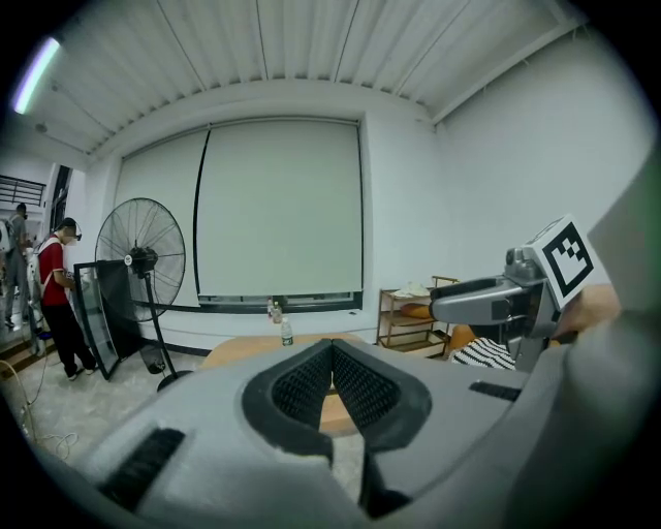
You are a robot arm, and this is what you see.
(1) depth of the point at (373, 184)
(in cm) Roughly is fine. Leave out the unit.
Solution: 138
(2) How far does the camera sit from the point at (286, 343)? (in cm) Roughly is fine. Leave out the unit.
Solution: 83
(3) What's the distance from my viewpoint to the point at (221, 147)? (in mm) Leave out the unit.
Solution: 1267
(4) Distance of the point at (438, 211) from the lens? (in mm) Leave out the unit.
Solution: 1529
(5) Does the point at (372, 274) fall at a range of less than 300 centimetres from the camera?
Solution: yes
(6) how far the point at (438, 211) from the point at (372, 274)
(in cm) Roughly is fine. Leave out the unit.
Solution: 109
